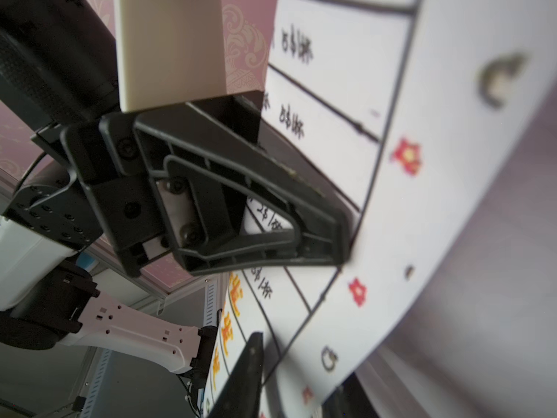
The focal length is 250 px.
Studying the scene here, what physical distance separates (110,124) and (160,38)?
1.43 inches

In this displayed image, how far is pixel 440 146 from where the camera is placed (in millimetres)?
43

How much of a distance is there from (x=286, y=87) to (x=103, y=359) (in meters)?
1.00

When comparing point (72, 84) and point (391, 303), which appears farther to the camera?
point (72, 84)

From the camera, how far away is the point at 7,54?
128 millimetres

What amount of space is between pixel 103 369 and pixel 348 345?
0.96m

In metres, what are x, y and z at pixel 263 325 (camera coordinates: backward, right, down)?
(-0.099, -0.006, 0.043)

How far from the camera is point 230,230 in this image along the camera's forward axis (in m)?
0.11

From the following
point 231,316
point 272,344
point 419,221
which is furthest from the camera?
point 231,316

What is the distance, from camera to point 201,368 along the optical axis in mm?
459

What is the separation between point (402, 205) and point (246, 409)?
59 mm

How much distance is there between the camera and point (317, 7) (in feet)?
0.20

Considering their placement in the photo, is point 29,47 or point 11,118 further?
point 11,118

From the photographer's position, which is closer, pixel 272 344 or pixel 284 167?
pixel 284 167

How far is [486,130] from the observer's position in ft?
0.12

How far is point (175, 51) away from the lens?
100 millimetres

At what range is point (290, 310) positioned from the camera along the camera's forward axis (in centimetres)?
8.6

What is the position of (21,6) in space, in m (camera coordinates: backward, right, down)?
(-0.120, -0.121, -0.089)

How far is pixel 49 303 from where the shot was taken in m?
0.34

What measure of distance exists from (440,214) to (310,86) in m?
0.04

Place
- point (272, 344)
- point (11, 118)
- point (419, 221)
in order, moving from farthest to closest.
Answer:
point (11, 118)
point (272, 344)
point (419, 221)

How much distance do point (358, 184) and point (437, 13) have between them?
0.03 m

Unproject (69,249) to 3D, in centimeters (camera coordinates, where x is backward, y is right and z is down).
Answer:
(-21.9, -17.8, 3.1)
